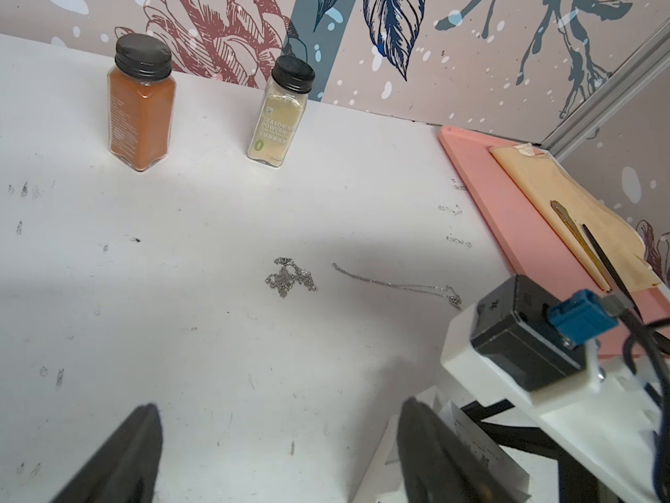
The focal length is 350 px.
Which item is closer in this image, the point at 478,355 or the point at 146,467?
the point at 146,467

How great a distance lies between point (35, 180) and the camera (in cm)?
26.0

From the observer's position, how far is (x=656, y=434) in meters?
0.180

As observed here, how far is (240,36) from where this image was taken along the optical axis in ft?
1.465

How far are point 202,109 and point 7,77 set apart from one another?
7.83 inches

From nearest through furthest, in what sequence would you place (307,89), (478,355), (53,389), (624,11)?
(478,355)
(53,389)
(307,89)
(624,11)

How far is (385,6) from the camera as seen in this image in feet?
1.615

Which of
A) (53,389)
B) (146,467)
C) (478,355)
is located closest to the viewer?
(146,467)

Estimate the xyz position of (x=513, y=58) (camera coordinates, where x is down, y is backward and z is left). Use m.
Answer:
(-0.316, -0.645, -0.304)

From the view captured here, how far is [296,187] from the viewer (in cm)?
40.1

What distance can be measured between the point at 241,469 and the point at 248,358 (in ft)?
0.219

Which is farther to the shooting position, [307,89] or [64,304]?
[307,89]

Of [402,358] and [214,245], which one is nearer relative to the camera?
[214,245]

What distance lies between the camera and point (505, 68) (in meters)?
0.656

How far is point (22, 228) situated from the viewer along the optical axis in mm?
236

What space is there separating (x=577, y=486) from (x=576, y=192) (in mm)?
621

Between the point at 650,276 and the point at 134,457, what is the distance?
0.706 meters

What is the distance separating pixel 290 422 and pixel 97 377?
13.5 cm

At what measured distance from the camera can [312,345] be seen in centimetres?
30.2

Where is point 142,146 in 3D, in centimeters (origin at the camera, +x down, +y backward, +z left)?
(-8.9, -29.0, 17.5)

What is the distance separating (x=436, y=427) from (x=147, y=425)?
0.227 ft

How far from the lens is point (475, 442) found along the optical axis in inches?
10.67

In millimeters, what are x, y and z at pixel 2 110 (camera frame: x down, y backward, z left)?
(-123, -277, 312)
